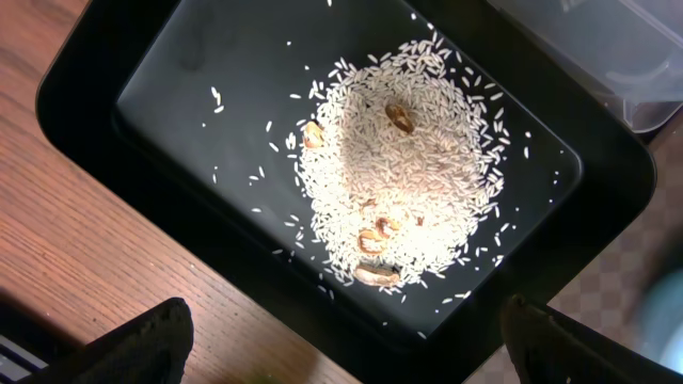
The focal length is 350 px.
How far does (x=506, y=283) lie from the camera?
0.699 feet

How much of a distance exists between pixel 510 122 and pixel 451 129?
3.5 centimetres

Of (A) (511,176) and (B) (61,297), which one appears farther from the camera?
(B) (61,297)

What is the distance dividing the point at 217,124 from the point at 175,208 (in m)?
0.06

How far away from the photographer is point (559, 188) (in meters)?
0.21

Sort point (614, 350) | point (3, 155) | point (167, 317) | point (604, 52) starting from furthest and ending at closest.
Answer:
point (3, 155) → point (604, 52) → point (167, 317) → point (614, 350)

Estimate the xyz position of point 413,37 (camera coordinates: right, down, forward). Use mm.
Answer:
(39, -88, 196)

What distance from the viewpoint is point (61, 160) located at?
22.3 centimetres

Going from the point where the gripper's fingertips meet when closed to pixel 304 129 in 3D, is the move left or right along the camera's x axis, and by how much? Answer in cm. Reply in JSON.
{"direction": "left", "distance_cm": 2.3}

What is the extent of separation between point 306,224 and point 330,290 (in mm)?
47

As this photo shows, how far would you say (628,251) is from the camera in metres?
0.21

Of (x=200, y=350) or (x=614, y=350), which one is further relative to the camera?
(x=200, y=350)

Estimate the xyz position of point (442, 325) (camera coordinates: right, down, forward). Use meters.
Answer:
(0.065, 0.087, 0.227)

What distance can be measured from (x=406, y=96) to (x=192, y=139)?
5.20 inches

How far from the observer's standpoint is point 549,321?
0.07 meters

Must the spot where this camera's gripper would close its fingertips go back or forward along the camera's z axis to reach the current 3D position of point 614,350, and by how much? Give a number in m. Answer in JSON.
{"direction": "back", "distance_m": 0.037}

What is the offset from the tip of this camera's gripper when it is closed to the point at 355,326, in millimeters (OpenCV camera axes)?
(9, 54, 131)

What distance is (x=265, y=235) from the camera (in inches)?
8.74

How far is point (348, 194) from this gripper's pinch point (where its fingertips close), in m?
0.12

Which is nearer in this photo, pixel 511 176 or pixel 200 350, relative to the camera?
pixel 511 176

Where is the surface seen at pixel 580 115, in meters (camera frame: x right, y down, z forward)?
(0.121, -0.040, 0.177)

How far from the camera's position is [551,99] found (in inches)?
7.16

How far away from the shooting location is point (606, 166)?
0.19 m

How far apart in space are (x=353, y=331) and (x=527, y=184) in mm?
142

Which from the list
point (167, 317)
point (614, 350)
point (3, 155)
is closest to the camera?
point (614, 350)

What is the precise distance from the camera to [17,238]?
0.23 metres

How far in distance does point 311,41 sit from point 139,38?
0.323ft
